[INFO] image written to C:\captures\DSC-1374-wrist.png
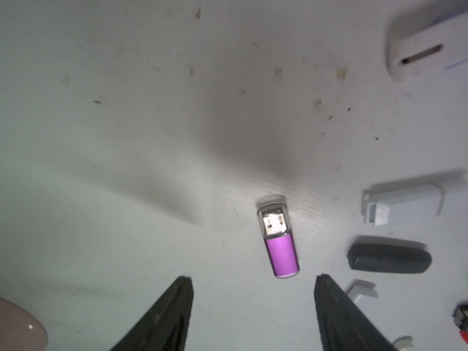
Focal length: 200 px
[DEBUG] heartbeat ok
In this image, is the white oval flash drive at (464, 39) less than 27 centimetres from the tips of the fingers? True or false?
True.
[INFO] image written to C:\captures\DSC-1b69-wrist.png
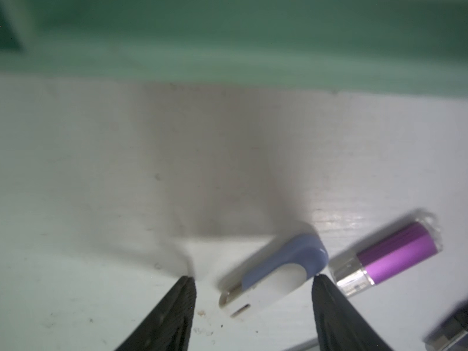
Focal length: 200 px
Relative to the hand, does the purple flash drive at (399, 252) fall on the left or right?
Right.
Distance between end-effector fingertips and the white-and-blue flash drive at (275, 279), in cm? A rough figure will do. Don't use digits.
One centimetre.
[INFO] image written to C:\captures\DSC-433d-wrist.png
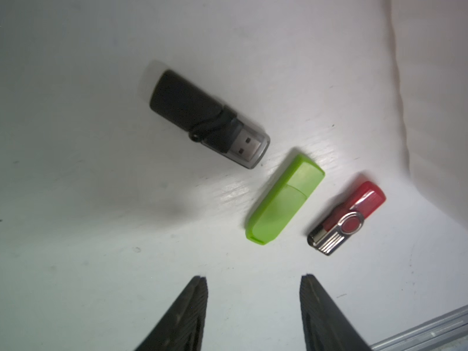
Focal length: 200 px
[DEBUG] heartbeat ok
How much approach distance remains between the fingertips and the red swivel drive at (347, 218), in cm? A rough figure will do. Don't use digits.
Four centimetres.
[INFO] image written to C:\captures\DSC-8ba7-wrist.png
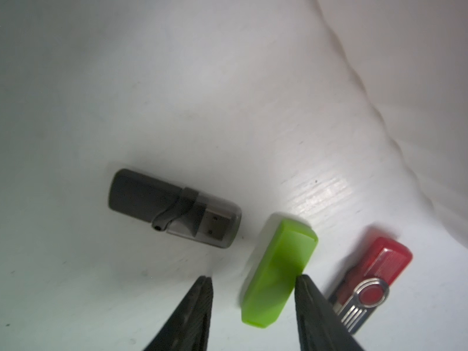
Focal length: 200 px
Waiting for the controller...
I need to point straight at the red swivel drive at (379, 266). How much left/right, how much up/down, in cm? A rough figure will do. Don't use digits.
Right six centimetres; up one centimetre.
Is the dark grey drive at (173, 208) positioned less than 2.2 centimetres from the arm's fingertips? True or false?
False.
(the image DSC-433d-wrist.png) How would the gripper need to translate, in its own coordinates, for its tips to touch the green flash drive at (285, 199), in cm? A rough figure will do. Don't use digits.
Right two centimetres; up three centimetres; forward three centimetres.
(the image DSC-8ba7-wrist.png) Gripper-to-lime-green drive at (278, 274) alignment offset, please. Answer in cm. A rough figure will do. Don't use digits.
Right one centimetre; up zero centimetres.
